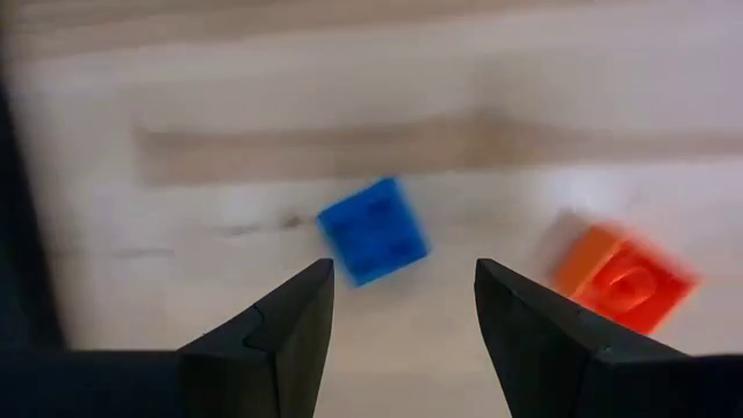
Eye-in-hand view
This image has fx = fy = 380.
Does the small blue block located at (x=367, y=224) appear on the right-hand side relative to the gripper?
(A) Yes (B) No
B

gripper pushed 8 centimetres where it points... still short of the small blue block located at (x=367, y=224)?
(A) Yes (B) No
B

